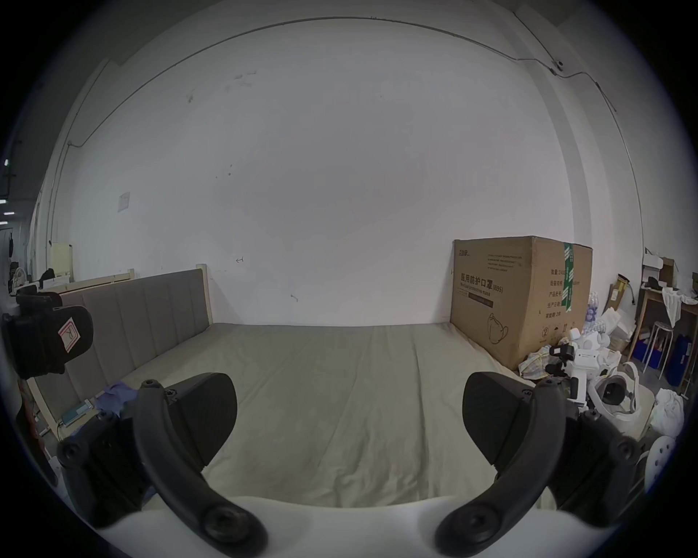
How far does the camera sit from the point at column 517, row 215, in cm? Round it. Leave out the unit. 104
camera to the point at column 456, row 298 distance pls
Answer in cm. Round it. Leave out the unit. 108
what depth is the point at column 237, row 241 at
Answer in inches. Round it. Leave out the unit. 43
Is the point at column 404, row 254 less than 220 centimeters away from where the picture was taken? yes
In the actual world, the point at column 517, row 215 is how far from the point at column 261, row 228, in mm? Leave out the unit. 1635
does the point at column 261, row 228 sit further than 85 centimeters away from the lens yes
